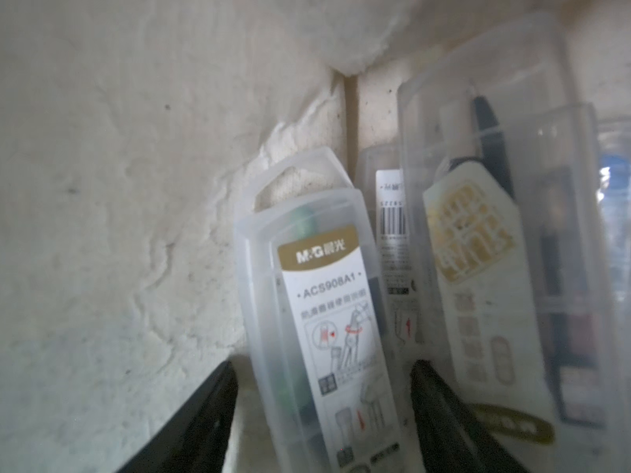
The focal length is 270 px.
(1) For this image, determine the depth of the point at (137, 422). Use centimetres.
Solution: 8.5 centimeters.
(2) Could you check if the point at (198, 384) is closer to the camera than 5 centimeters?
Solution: No.
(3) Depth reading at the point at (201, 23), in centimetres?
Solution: 7.5 centimeters.
